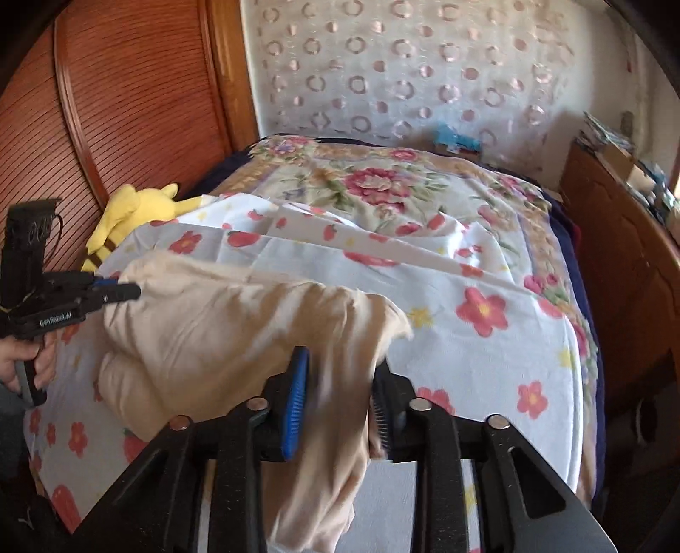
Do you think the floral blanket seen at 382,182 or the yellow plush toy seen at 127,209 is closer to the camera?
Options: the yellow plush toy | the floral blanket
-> the yellow plush toy
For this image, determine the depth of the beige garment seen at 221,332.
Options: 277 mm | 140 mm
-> 140 mm
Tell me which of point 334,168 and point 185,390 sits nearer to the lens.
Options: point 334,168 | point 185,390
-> point 185,390
